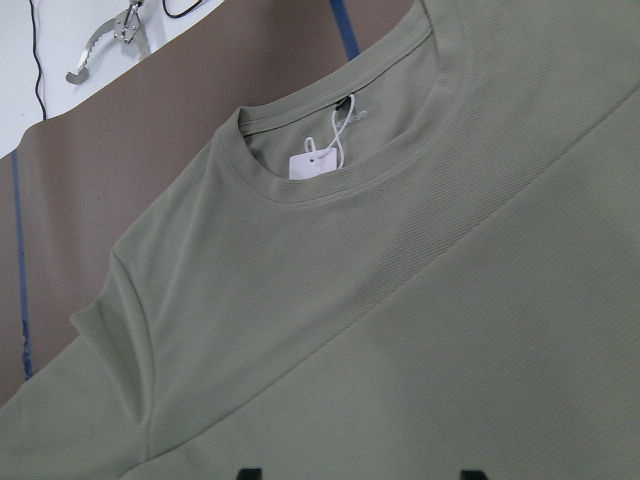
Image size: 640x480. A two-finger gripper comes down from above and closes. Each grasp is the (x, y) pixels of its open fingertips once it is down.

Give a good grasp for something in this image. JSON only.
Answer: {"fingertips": [[88, 352], [111, 336]]}

